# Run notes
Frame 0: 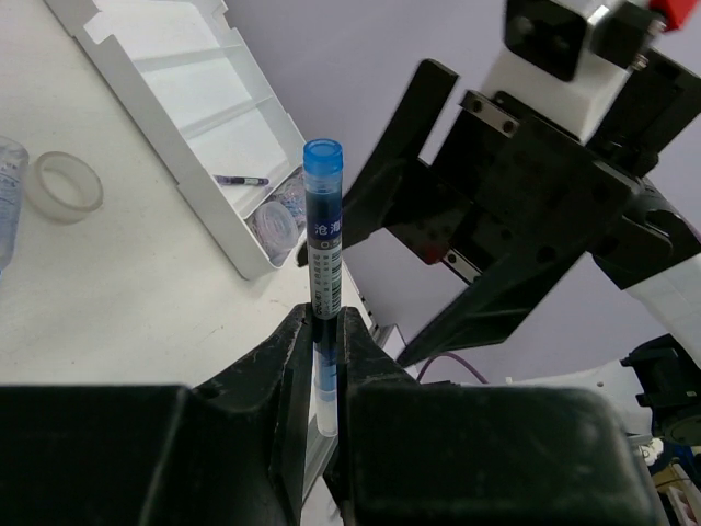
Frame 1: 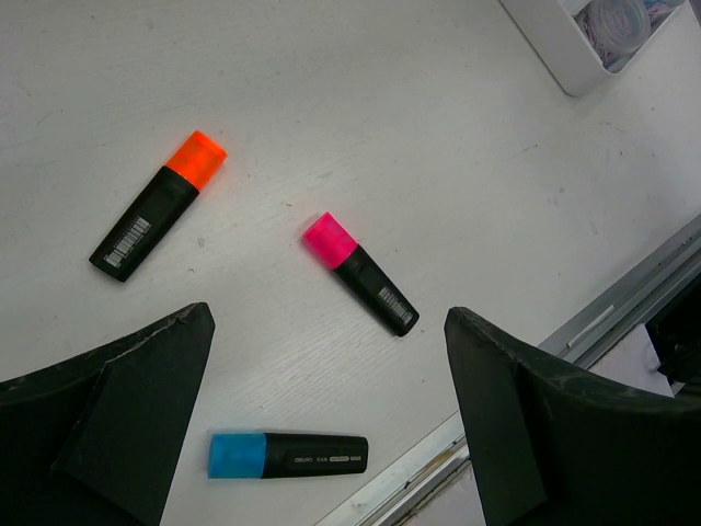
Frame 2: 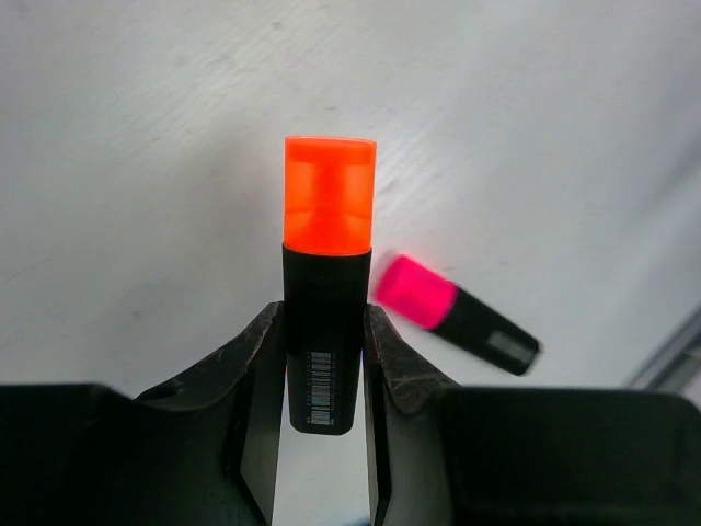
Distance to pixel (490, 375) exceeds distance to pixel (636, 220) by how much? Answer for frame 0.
52.2 cm
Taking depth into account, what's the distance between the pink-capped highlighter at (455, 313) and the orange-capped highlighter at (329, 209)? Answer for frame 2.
11.0 cm
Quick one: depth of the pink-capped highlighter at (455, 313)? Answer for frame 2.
20.8 cm
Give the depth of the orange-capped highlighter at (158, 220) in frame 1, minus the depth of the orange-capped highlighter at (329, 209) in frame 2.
13.7 cm
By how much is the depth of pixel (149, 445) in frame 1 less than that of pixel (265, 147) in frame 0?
52.6 cm
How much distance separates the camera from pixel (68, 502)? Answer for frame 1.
7.7 cm
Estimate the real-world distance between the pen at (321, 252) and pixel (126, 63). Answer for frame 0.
37.9 cm
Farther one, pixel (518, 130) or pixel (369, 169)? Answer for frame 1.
Pixel (518, 130)
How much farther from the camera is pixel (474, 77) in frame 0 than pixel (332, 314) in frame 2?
52.4 cm
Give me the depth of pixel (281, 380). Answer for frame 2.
12.4 cm
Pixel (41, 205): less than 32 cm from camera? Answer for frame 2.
Yep
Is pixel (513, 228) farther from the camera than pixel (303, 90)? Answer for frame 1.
Yep
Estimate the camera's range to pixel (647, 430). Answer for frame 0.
42.1 cm
